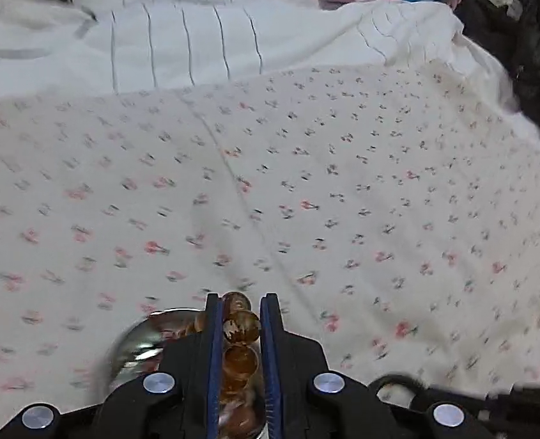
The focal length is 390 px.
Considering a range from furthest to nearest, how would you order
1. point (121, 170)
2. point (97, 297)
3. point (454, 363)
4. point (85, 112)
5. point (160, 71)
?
point (160, 71), point (85, 112), point (121, 170), point (454, 363), point (97, 297)

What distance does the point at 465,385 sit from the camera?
28.5 centimetres

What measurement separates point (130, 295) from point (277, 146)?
23.0 centimetres

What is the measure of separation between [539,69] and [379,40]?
0.37 metres

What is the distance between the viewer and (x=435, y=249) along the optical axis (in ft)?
1.21

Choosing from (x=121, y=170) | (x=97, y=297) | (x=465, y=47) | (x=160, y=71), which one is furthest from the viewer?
(x=465, y=47)

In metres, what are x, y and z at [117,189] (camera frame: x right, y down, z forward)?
(-0.137, -0.027, 0.337)

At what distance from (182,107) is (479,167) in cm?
41.2

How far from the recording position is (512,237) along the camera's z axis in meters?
0.41

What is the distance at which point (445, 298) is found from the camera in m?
0.33

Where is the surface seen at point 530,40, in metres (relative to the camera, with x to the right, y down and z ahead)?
(0.586, -0.383, 0.666)

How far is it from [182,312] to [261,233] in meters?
0.12

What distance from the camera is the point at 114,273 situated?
282mm

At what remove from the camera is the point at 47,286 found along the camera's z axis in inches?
10.01

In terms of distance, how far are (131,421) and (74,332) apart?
8.27 inches

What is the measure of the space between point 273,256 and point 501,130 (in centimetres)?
55.5

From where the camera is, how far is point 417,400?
0.22 metres

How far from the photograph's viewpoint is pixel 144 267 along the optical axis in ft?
0.96

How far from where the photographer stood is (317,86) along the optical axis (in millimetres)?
533

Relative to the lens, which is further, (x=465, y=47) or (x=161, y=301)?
(x=465, y=47)

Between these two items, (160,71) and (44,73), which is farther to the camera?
(160,71)

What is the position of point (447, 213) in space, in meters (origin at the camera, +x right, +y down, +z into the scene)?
(0.201, -0.006, 0.415)

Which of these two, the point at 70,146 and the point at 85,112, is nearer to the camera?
the point at 70,146
